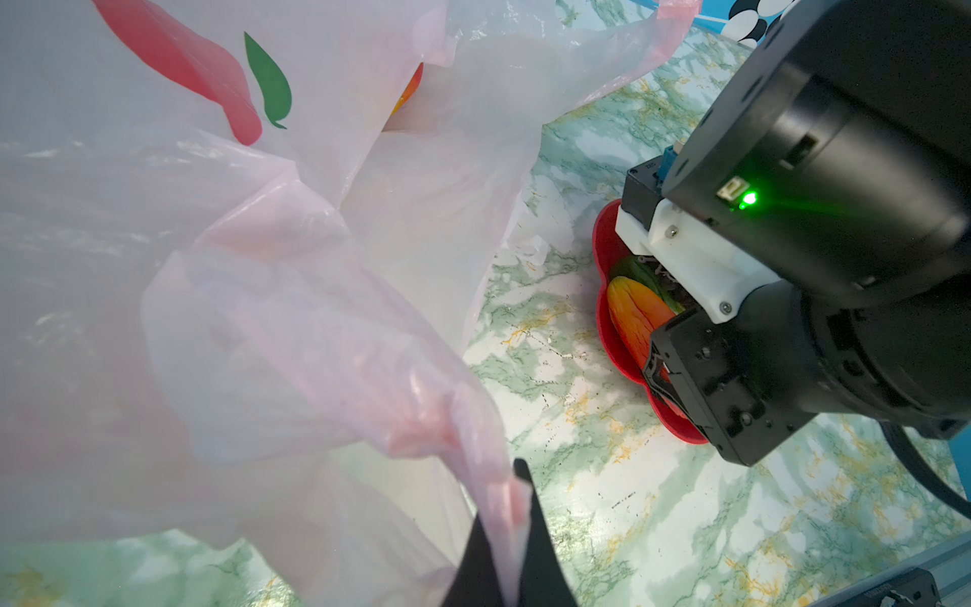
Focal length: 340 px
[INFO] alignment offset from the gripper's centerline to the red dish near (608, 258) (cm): 9.7 to the right, 3.3 down
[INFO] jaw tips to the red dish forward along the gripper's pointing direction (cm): 22.4
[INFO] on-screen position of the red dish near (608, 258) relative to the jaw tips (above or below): above
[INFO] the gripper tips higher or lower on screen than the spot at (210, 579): higher
